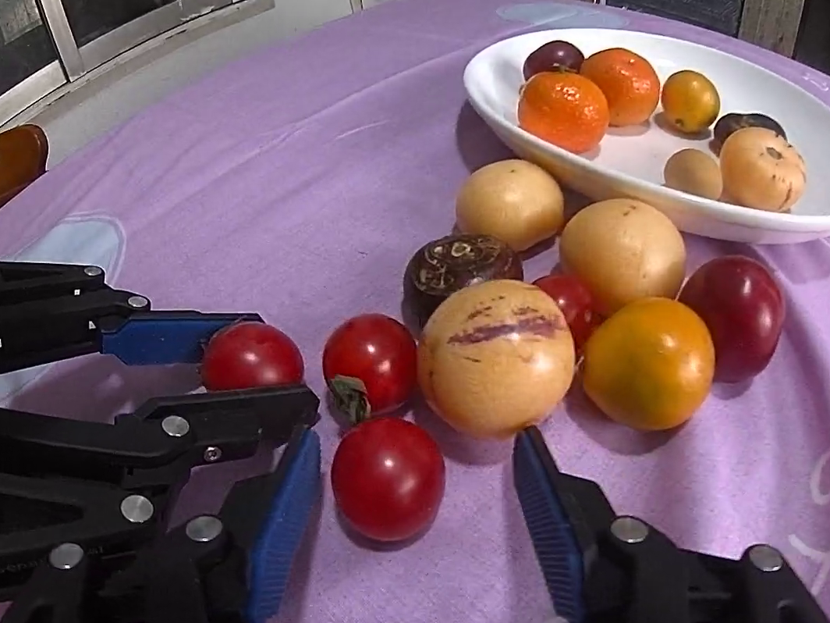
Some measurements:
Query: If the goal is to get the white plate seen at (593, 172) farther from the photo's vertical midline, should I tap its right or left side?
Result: left
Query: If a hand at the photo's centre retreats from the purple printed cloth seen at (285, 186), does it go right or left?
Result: right
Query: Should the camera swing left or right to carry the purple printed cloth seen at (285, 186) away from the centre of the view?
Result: right
